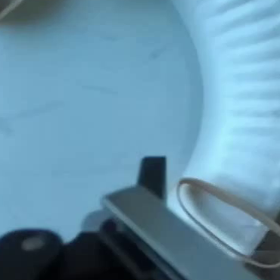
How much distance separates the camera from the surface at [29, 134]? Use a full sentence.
The distance between the lens and the surface at [29, 134] is 24.3 cm.
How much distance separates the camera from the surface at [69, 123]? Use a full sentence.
The distance between the lens and the surface at [69, 123] is 24.2 cm.
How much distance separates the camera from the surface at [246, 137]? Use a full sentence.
The distance between the lens and the surface at [246, 137] is 24.4 cm.
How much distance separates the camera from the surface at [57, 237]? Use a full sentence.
The distance between the lens and the surface at [57, 237] is 11.3 cm.
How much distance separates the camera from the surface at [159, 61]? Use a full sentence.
The distance between the lens and the surface at [159, 61] is 23.2 cm.
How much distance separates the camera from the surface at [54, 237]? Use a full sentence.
The distance between the lens and the surface at [54, 237] is 11.2 cm.
